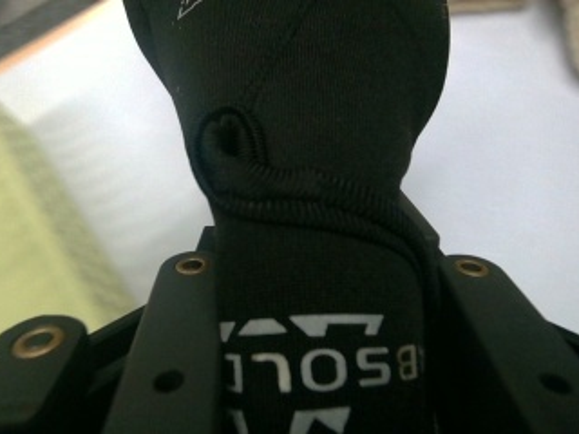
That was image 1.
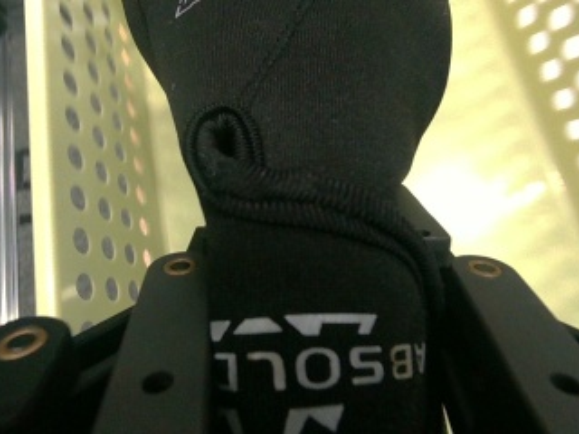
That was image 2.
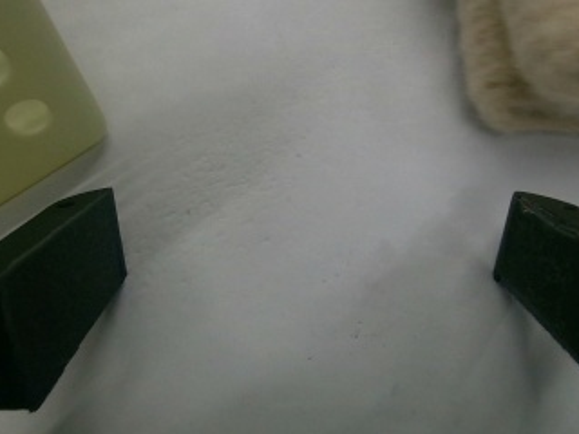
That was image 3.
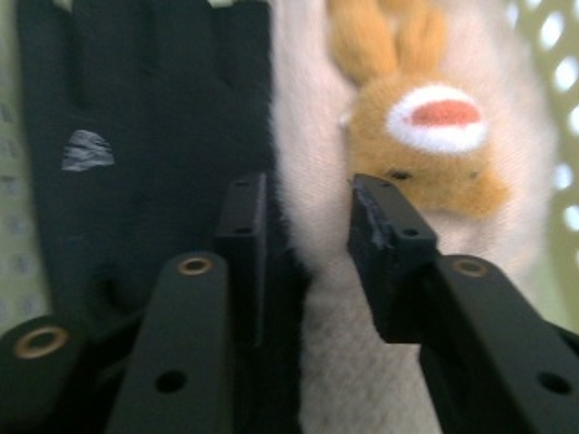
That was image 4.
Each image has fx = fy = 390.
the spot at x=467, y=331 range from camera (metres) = 0.061
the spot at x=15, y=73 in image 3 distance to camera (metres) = 0.077
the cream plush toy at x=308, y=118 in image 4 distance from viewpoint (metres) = 0.119
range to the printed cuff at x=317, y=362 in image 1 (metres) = 0.060
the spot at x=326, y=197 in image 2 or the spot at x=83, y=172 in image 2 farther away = spot at x=83, y=172 in image 2
